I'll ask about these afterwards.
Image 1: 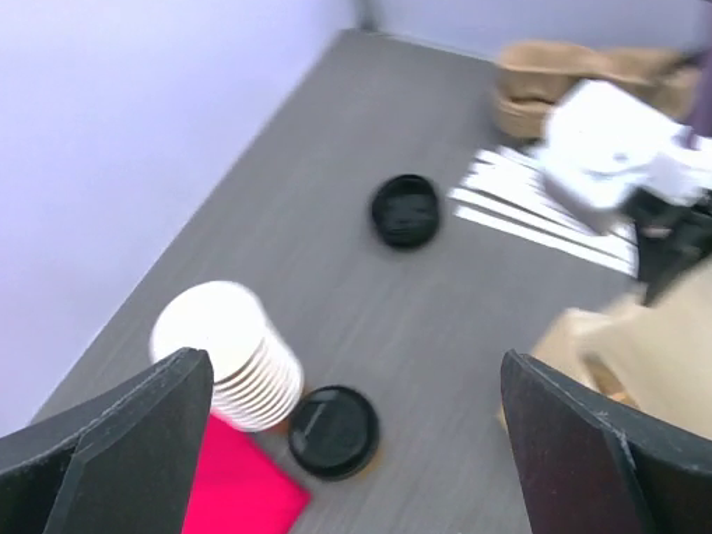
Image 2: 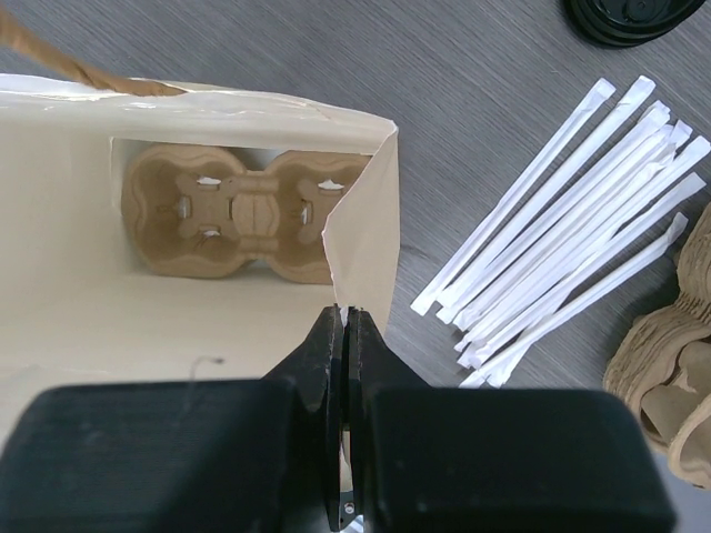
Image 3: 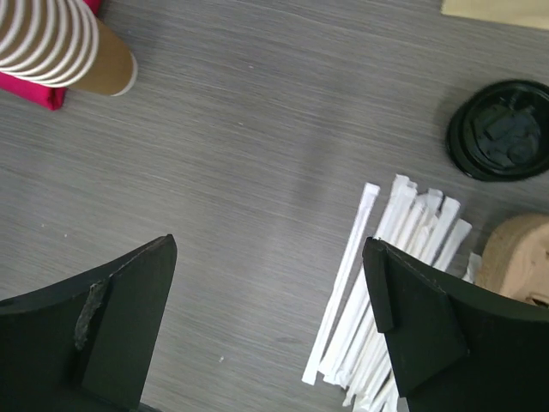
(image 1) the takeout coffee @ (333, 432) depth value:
49.4 cm
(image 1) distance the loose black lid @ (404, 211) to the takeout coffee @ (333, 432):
30.6 cm
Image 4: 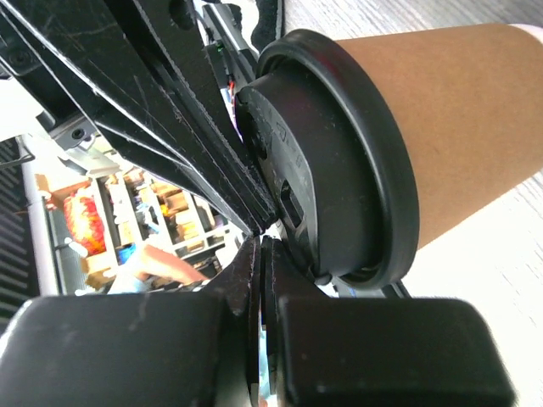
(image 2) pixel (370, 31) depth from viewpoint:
34.6 cm
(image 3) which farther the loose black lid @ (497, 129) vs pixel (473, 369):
the loose black lid @ (497, 129)
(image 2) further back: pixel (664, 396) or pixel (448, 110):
pixel (448, 110)
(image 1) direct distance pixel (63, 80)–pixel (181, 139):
17.7 cm
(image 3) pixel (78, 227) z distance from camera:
42.2 cm
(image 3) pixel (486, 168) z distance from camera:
30.9 cm
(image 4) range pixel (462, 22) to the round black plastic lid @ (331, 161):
11.4 cm
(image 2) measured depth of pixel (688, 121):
34.2 cm
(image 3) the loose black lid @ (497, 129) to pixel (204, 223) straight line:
31.8 cm
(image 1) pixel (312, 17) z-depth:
87.4 cm
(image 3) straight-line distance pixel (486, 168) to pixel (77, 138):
45.7 cm
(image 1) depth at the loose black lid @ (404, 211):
69.1 cm
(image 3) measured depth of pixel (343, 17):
36.1 cm
